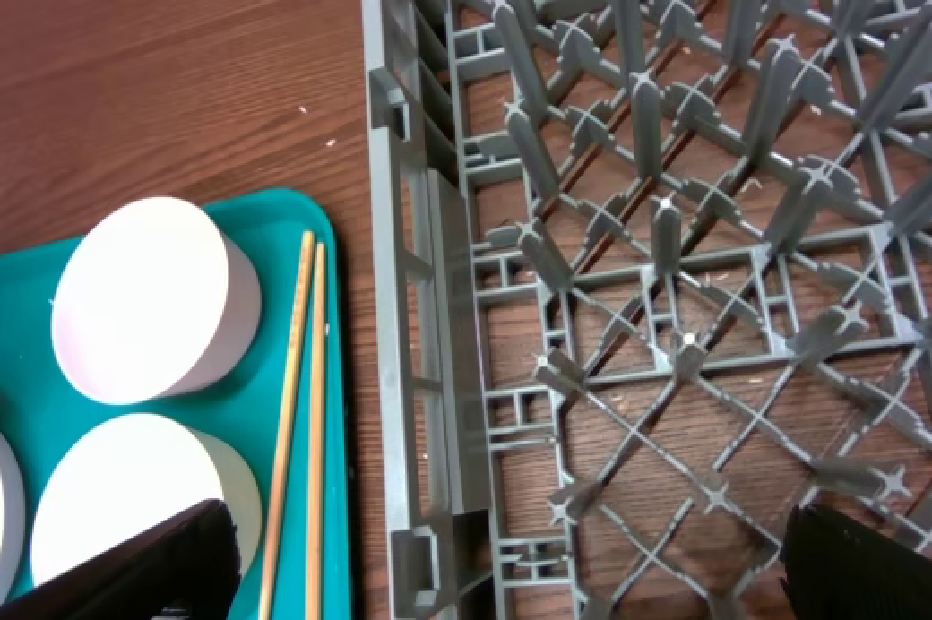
The separation between the fingertips and the white bowl at (155, 314) measures 33.8 centimeters.
